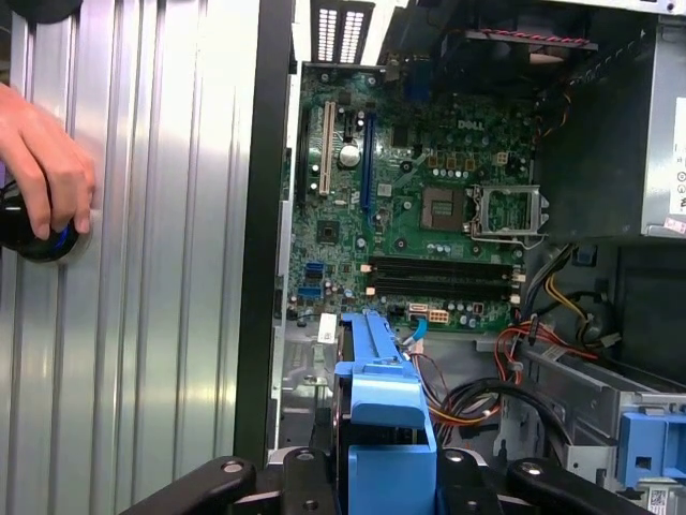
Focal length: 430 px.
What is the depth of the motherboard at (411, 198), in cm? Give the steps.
True size ≈ 22.0 cm
Edge pixels: (401, 325), (420, 100)
Size in the image = √((420 - 401)² + (325 - 100)²) = 226 px
Distance from the camera = focal length · true size / size in the image = 430 · 22.0 / 226 = 41.9 cm
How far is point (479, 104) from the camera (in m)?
0.417
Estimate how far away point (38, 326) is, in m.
0.406
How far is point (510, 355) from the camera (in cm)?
40.8
